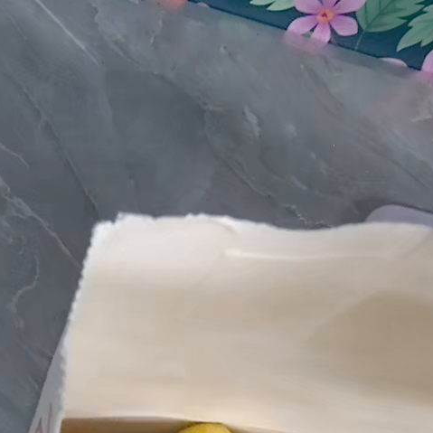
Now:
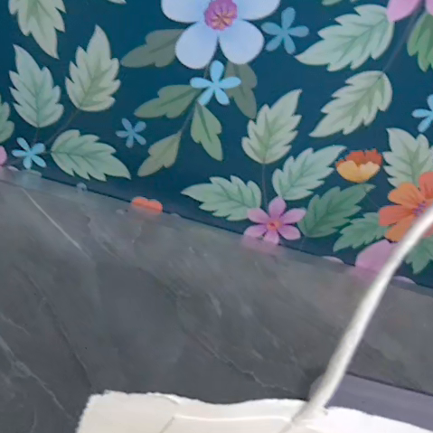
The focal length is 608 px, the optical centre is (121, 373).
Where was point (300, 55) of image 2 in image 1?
out of view
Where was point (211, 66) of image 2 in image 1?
out of view
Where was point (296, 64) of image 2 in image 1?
out of view
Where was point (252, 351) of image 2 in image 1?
[294, 180]
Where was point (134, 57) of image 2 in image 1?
out of view
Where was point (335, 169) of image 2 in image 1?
out of view
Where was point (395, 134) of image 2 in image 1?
out of view
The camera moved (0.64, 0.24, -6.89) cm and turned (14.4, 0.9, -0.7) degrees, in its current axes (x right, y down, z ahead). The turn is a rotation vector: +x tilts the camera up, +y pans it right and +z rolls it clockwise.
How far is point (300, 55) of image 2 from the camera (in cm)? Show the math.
In image 1: out of view, so can't triangulate
Depth ≈ 49.0 cm
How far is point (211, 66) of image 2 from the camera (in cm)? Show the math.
In image 1: out of view, so can't triangulate
Depth ≈ 50.4 cm
